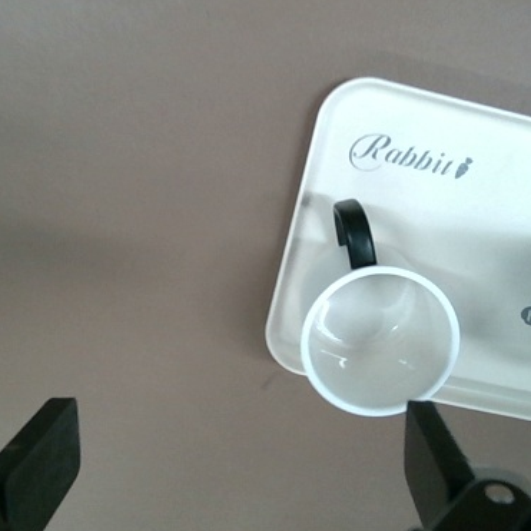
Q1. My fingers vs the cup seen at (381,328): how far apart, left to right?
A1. 89 mm to the right.

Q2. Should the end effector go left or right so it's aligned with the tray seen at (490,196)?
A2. Right.

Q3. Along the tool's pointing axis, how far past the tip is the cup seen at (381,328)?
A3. Around 251 mm.

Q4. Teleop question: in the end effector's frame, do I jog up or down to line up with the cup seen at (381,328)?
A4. Down.

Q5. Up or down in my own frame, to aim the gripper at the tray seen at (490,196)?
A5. Up.

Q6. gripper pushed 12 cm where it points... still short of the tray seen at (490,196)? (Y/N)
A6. Y.

